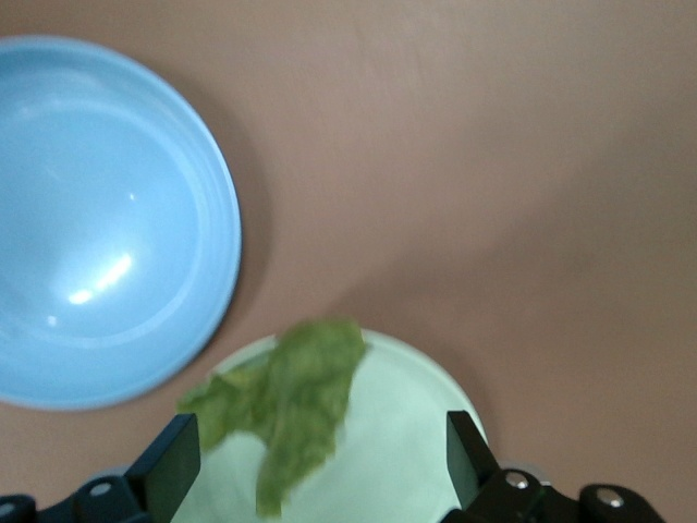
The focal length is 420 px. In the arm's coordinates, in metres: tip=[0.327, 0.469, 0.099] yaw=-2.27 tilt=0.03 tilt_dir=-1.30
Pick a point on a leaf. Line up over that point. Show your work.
Leaf: at (285, 401)
Spot straight below the gripper: (327, 358)
Error right in the image: about -0.024 m
Error up in the image: about -0.026 m
Image right, in the arm's axes = (cos(yaw), sin(yaw)) = (cos(-2.27), sin(-2.27)) = (-0.644, -0.765)
Image up, in the arm's axes = (-sin(yaw), cos(yaw)) = (0.765, -0.644)
Move = error right * image right + error up * image up = -0.024 * (-0.644, -0.765) + (-0.026) * (0.765, -0.644) = (-0.004, 0.035) m
Target = tip + move = (0.327, 0.469) + (-0.004, 0.035) = (0.323, 0.504) m
Length of the move = sqrt((-0.004)^2 + 0.035^2) = 0.035 m
Already lined up (within 0.02 m)? 0.035 >= 0.02, so no
